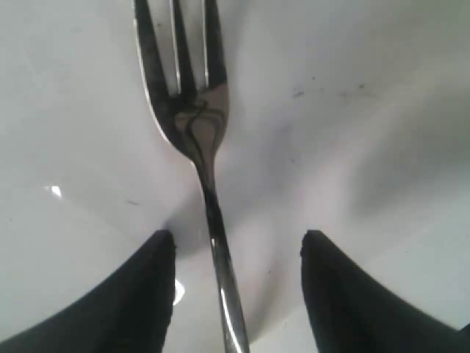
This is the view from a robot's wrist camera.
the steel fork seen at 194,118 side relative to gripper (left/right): left
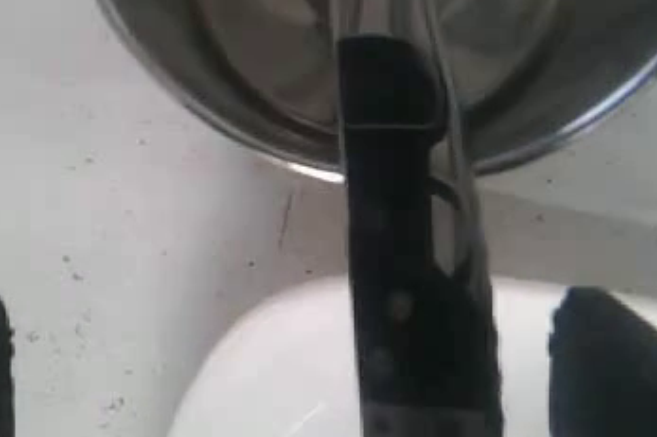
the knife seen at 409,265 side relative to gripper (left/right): right
